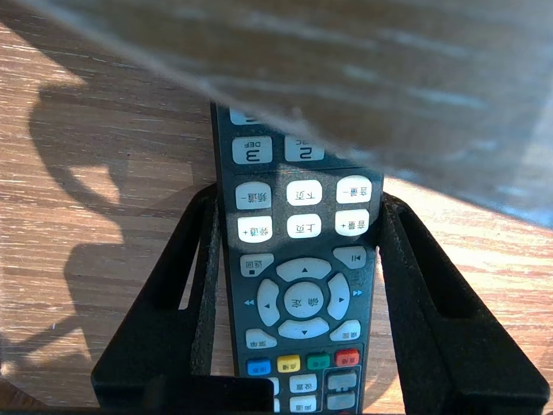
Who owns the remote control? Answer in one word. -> Unknown
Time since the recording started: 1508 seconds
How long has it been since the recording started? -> 1508 seconds
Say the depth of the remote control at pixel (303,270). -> 121 mm
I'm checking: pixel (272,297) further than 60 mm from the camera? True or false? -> true
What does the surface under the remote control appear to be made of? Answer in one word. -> Wood
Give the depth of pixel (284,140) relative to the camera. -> 108 mm
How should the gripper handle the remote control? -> Hold it gently by its sides so that no buttons get pressed.
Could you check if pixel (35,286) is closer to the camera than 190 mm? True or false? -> true
